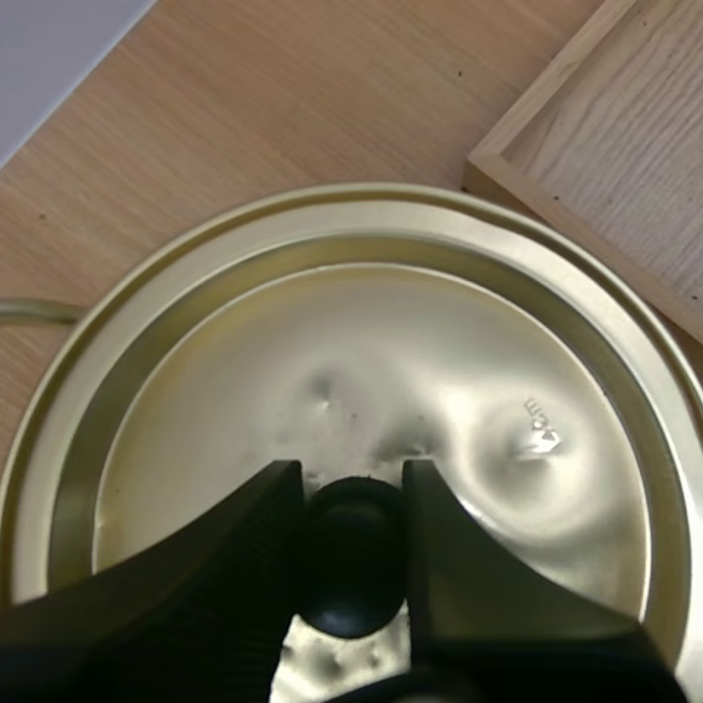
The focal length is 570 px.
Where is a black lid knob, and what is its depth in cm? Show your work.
Location: (350, 563)
Endpoints: (352, 478), (352, 639)
Span in the image = 639 − 478 = 161 px
Actual span ≈ 3.2 cm
Depth = focal length × actual span / span in the image = 570 × 3.2 / 161 = 11.3 cm
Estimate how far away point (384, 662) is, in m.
0.13
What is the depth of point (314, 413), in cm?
14.1
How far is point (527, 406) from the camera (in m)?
0.14
